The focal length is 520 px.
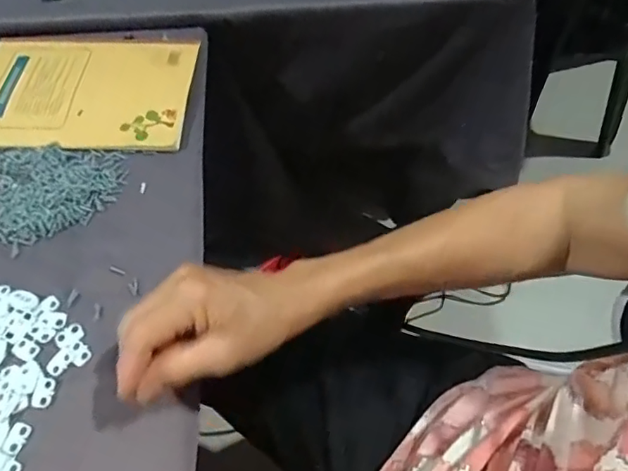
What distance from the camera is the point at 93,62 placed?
0.525 meters

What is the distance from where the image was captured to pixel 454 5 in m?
0.570

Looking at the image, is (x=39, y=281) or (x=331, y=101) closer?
(x=39, y=281)

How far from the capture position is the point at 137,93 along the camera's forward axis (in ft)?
1.649

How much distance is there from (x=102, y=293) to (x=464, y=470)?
0.278 meters

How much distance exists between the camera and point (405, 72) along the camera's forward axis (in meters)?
0.664

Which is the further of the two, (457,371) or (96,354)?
(457,371)

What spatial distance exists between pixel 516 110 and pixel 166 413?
24.23 inches

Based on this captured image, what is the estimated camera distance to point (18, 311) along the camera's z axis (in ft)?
1.298

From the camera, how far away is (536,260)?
35.9 cm

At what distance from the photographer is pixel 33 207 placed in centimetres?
43.9

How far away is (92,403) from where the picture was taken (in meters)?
0.367

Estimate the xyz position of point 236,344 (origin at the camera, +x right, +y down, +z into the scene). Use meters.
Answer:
(-0.046, 0.064, 0.321)

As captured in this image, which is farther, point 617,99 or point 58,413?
point 617,99

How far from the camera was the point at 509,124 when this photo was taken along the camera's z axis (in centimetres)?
75.6

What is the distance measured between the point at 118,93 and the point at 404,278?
335 mm

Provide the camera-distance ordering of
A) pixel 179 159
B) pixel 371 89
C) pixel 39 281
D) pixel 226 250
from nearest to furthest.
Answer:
pixel 39 281
pixel 179 159
pixel 371 89
pixel 226 250

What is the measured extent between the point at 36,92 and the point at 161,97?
12.6 cm

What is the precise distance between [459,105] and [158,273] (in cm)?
50.0

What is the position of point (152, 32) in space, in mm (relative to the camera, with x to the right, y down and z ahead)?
(-180, -228, 573)

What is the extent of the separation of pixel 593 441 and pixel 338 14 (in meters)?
0.480

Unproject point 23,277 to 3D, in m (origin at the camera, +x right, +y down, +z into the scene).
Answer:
(-0.222, 0.031, 0.413)

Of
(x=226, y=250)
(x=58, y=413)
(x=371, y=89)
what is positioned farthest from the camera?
(x=226, y=250)
